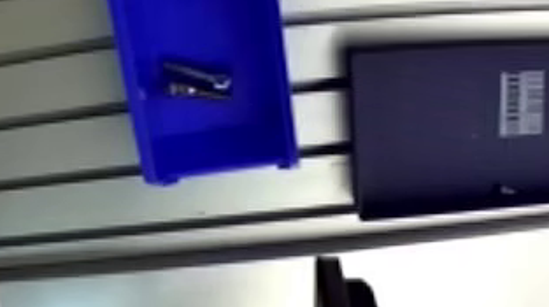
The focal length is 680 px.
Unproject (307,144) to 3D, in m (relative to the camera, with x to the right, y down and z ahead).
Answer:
(0.025, -0.007, 0.508)

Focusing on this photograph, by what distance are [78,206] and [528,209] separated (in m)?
0.365

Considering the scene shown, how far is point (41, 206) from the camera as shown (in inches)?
20.35

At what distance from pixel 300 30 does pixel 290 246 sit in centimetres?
17.1

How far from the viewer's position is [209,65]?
482 mm

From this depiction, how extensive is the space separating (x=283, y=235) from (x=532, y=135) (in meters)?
0.213

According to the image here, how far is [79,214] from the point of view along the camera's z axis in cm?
52.0

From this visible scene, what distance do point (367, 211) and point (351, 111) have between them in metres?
0.080

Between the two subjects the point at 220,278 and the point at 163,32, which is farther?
the point at 220,278

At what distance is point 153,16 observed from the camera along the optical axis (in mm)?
469

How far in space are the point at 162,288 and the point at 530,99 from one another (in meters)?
0.326

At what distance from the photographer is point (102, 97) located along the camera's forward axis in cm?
49.0

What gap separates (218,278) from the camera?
52.6 centimetres

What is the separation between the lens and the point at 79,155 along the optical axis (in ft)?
1.655

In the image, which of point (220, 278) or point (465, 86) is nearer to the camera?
point (465, 86)

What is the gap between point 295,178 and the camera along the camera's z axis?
1.687 feet

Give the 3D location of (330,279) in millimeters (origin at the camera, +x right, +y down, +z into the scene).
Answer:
(13, 29, 151)

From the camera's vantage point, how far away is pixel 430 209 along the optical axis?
501mm

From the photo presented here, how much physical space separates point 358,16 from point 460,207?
164 millimetres

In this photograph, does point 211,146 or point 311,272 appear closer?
point 211,146

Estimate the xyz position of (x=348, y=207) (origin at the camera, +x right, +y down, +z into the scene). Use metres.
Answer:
(0.058, 0.043, 0.530)
